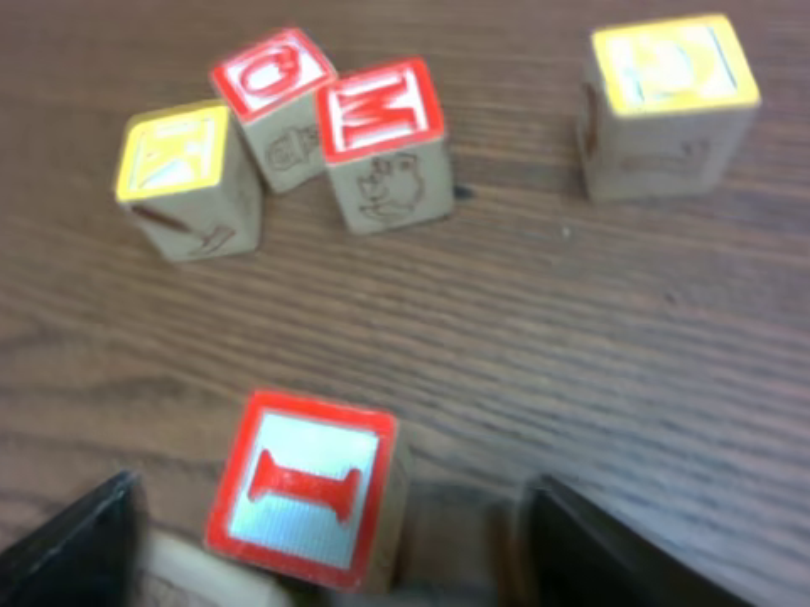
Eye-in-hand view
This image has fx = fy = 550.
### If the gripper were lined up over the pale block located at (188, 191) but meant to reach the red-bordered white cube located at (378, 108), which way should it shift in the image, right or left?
Right

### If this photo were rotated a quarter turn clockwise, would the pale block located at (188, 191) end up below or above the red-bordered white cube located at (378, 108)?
Above

